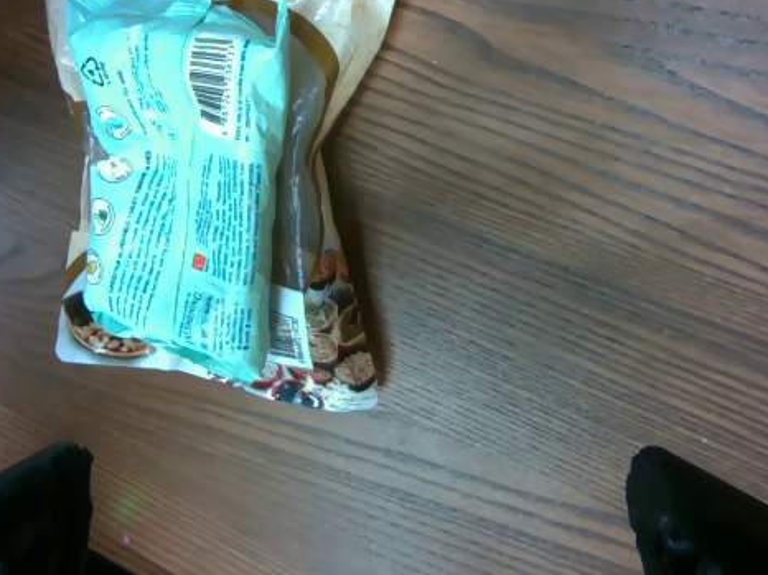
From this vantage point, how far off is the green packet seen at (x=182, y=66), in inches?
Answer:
6.1 inches
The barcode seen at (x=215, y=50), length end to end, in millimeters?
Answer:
23 millimeters
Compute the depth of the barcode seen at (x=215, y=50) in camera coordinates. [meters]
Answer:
0.150 meters
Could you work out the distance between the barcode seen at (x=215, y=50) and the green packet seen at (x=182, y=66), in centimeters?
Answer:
1.3 centimeters
